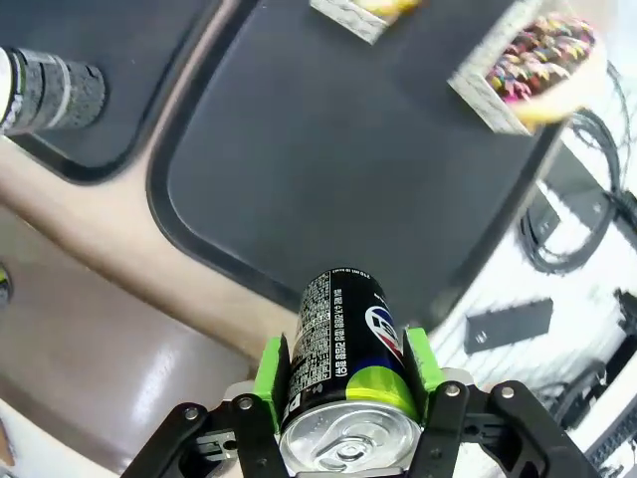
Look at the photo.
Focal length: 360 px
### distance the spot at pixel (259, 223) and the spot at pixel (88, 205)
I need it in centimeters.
About 15.1 cm.

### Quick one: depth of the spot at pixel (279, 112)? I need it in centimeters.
About 24.2 cm.

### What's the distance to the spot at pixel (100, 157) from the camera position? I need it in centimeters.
About 24.1 cm.

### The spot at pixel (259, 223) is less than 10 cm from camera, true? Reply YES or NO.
NO.

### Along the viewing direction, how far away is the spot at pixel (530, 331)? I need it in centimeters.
About 49.6 cm.

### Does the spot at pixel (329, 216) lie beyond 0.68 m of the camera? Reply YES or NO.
NO.

